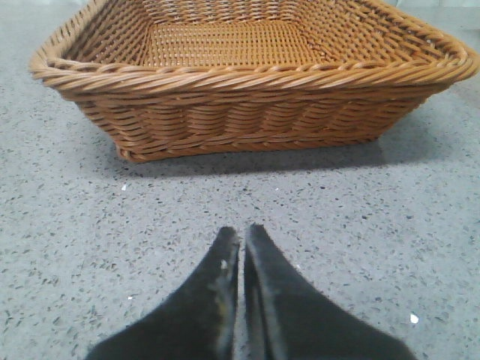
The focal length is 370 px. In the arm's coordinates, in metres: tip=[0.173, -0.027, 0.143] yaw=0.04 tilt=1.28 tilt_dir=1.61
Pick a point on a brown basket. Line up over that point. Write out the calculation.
Brown basket: pixel (178, 78)
Going straight down, the gripper lands at: (233, 338)
Gap right in the picture ≈ -0.030 m
Gap up in the picture ≈ 0.094 m
Picture right, in the arm's axes = (cos(yaw), sin(yaw)) = (cos(0.04), sin(0.04)) = (0.999, 0.040)
Picture up, in the arm's axes = (-sin(yaw), cos(yaw)) = (-0.040, 0.999)
Move = gap right × picture right + gap up × picture up = -0.030 × (0.999, 0.040) + 0.094 × (-0.040, 0.999) = (-0.034, 0.093) m
Target = tip + move = (0.173, -0.027) + (-0.034, 0.093) = (0.139, 0.066) m
Length of the move = √((-0.034)² + 0.093²) = 0.099 m
Lined up before moving (within 0.02 m)? 0.099 ≥ 0.02, so no
